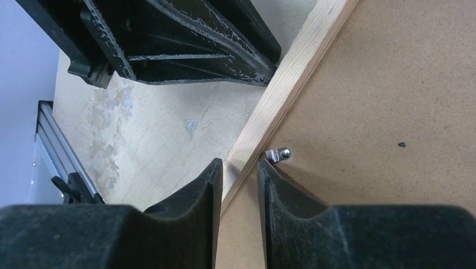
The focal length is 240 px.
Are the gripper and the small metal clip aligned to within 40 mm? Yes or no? Yes.
